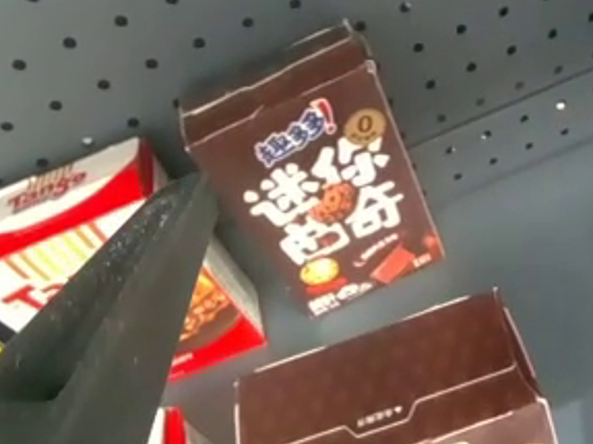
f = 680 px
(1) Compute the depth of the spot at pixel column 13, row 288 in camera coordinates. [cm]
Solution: 34.1 cm
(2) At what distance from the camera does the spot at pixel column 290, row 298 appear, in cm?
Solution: 42.7 cm
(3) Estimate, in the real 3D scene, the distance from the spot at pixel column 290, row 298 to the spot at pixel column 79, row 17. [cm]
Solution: 19.4 cm
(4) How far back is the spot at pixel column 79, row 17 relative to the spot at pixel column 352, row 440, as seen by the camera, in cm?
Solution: 13.4 cm
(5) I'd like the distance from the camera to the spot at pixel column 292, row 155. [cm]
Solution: 33.3 cm
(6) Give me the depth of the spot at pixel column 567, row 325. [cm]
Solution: 34.8 cm
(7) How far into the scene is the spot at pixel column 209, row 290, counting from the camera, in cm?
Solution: 37.6 cm
